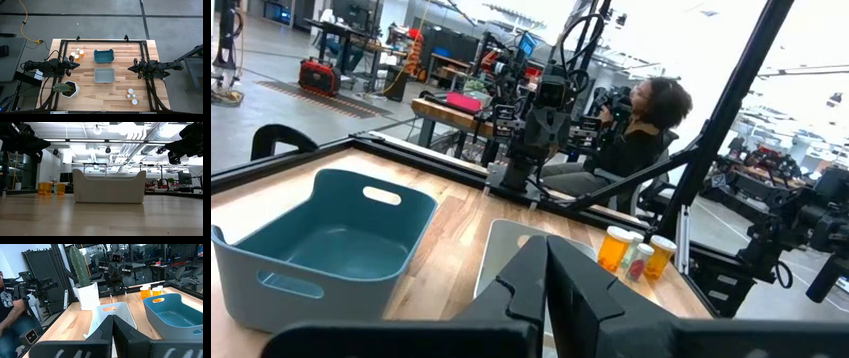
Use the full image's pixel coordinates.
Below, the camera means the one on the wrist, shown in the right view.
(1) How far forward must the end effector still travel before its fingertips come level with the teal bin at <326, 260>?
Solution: Counting only the direction the gripper points, the teal bin at <326, 260> is ahead of the jaw tips by 234 millimeters.
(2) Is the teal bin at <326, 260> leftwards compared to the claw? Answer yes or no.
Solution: yes
